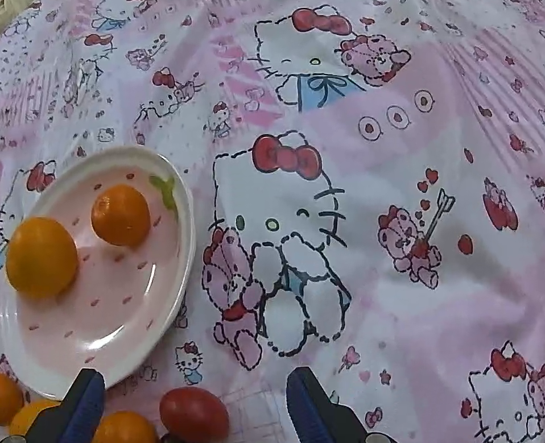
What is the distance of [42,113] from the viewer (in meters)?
0.373

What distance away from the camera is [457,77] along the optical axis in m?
0.198

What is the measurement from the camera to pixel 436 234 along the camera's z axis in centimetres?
17.9

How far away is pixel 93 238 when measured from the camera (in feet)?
0.841

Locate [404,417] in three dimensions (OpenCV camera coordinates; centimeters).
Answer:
(6.7, 8.6, 13.7)

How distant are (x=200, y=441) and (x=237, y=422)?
2.3cm

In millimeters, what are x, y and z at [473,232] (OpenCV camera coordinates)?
(110, 1, 169)

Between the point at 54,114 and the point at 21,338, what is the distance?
283 millimetres

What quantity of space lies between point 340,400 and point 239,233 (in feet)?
0.347

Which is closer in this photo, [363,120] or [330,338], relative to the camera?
[330,338]

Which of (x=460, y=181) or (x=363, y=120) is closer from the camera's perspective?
(x=460, y=181)

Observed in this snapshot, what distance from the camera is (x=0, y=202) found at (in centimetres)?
31.2

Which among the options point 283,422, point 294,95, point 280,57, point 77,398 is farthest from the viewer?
point 280,57

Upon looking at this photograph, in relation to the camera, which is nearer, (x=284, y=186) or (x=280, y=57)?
(x=284, y=186)

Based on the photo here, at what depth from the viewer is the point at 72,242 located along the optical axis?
24.1 cm

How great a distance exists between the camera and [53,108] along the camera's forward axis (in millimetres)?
369

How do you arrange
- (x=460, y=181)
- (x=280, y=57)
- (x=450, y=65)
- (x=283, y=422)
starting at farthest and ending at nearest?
(x=280, y=57), (x=450, y=65), (x=460, y=181), (x=283, y=422)

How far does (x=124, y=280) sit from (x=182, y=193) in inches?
3.06

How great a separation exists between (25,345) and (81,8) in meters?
0.502

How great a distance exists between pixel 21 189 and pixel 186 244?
0.252 meters

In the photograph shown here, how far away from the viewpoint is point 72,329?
224mm

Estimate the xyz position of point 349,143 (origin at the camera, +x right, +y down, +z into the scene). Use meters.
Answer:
(0.049, -0.050, 0.216)

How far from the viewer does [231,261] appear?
19.6cm
